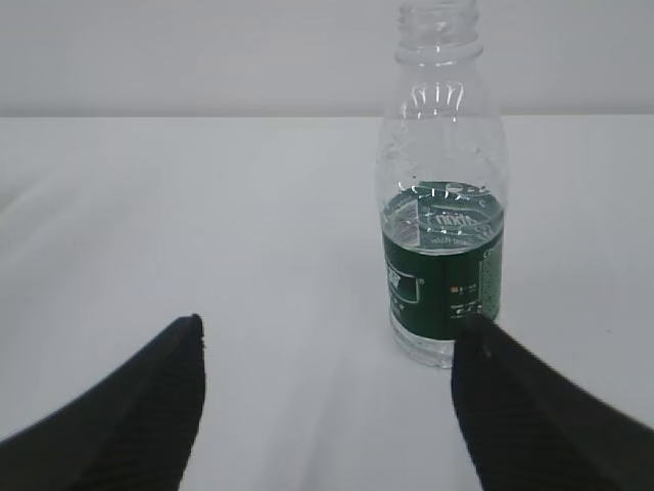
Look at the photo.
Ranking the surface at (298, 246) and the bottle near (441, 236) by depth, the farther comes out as the surface at (298, 246).
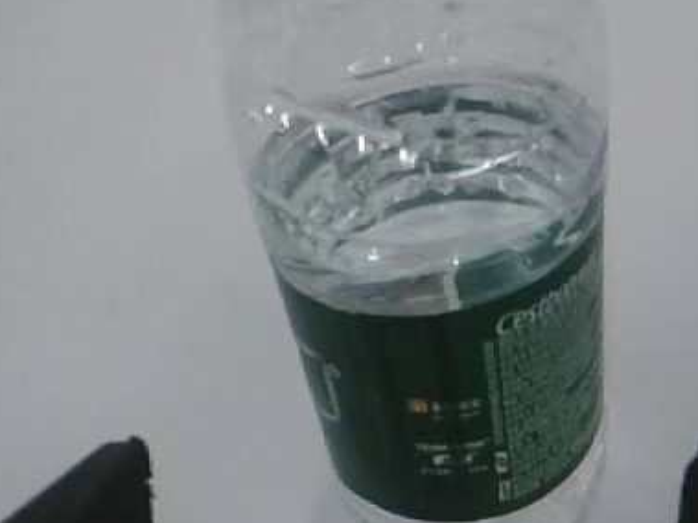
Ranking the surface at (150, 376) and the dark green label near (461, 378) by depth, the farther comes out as the surface at (150, 376).
